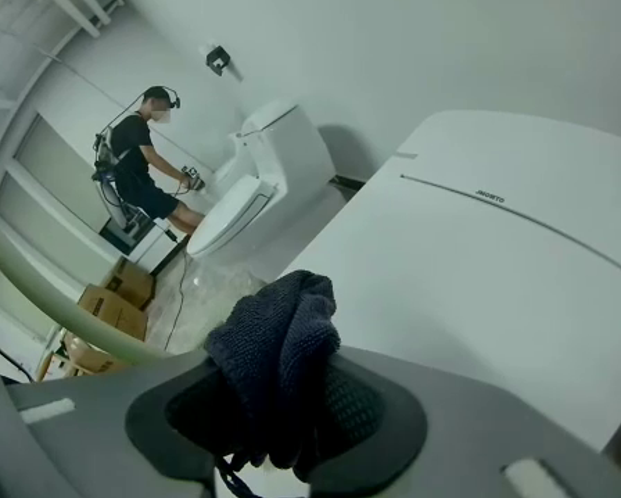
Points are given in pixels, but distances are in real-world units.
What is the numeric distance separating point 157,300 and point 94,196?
168.0cm

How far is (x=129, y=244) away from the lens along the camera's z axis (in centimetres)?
226.5

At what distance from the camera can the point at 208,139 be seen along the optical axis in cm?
196.0

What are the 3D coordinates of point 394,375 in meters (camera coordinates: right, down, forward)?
(0.032, 0.046, 0.071)

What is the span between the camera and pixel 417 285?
0.20 metres

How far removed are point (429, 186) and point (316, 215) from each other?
0.67 metres

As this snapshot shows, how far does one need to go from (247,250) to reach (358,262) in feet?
2.12

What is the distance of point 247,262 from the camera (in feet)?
3.02

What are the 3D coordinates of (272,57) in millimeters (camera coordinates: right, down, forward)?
(-136, -830, 694)

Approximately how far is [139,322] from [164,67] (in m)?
2.64

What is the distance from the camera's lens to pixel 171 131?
176.4 cm

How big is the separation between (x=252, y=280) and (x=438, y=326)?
3.722ft

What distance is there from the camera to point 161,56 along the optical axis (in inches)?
52.32

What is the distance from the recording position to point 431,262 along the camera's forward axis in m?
0.20

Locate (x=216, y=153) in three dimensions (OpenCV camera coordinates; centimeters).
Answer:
(-104.0, -109.0, 206.9)

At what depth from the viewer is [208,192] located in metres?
1.52

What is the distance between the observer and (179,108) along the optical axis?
1.68 meters

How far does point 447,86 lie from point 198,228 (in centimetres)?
104.3

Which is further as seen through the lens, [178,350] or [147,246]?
[147,246]

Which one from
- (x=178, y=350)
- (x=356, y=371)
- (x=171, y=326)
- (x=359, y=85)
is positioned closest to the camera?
(x=356, y=371)

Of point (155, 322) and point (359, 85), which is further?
point (155, 322)

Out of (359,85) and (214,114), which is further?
(214,114)

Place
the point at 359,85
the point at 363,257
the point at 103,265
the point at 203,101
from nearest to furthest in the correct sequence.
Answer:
the point at 363,257
the point at 359,85
the point at 203,101
the point at 103,265
